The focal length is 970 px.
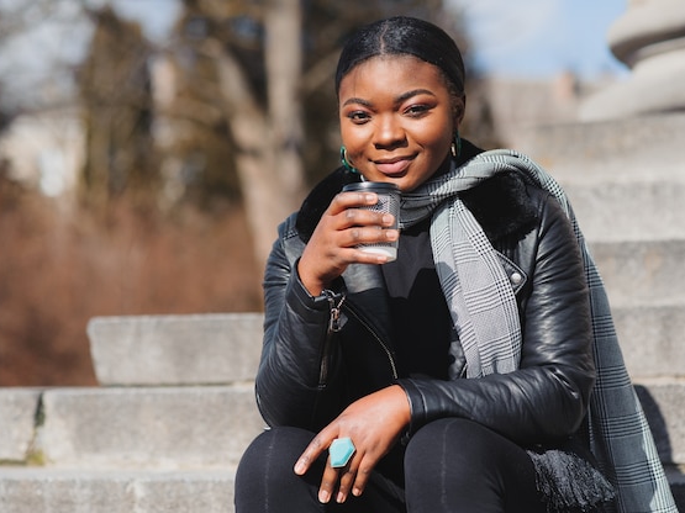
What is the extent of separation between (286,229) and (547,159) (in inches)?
90.4

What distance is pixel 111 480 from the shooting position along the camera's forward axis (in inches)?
113

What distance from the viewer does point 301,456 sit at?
74.7 inches

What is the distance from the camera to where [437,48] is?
208 centimetres

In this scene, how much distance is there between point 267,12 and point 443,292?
408 inches

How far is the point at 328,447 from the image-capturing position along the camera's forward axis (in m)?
1.90

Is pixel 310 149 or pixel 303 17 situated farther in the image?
pixel 310 149

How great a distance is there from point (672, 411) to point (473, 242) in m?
1.14

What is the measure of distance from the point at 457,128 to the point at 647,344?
1.31 metres

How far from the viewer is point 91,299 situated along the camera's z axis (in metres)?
7.70

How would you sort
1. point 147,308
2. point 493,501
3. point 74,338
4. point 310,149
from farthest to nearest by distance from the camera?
point 310,149 > point 147,308 > point 74,338 > point 493,501

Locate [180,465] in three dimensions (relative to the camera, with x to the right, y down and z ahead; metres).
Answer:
(-0.53, 0.68, 3.13)

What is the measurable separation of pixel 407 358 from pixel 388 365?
52 mm

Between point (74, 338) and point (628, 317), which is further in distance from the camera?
point (74, 338)

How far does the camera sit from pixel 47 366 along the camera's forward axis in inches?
262

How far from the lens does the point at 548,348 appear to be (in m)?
1.96

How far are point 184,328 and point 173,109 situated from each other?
995cm

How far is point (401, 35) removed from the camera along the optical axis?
6.78 ft

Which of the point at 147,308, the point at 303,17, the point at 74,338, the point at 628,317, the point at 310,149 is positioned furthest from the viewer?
the point at 310,149

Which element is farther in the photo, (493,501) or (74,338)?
(74,338)

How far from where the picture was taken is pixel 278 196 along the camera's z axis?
11.8 m

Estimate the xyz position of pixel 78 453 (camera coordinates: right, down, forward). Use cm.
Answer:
(-89, 66, 324)

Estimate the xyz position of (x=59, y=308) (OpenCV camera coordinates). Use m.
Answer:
(-2.13, 0.39, 7.25)
